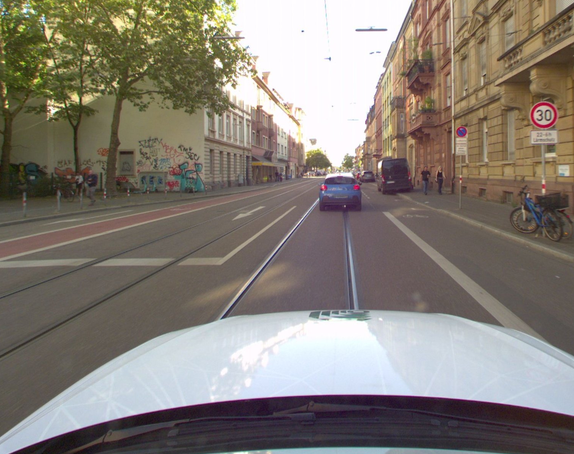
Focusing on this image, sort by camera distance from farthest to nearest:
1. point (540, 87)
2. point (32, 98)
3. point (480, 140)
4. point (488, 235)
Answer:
point (32, 98), point (480, 140), point (540, 87), point (488, 235)

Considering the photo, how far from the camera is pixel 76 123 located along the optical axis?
30213 mm

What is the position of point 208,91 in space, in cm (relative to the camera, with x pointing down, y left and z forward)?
(-886, 507, 2428)

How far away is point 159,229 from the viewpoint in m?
11.1

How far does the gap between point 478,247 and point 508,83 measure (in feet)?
25.8

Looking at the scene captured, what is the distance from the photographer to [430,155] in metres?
26.1

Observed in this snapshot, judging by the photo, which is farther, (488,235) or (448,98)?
(448,98)

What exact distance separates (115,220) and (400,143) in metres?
29.9

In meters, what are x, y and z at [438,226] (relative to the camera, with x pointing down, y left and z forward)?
(-0.01, -4.30, 10.06)

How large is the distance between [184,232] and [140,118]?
23.8 meters

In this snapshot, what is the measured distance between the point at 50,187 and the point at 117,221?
17659 millimetres

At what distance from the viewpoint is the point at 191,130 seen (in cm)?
3011

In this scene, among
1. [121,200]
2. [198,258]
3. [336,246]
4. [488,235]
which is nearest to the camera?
[198,258]

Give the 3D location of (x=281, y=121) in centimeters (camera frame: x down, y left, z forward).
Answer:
(-1930, 87, 6691)

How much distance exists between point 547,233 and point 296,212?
855 cm

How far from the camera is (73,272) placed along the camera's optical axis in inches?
260

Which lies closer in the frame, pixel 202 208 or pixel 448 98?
pixel 202 208

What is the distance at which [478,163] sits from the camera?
17.0 metres

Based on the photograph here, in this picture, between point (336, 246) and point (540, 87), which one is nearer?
point (336, 246)

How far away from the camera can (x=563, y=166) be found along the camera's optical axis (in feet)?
32.6

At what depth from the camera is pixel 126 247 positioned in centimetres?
850

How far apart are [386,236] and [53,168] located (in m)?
31.9

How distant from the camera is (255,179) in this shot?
49.1 meters
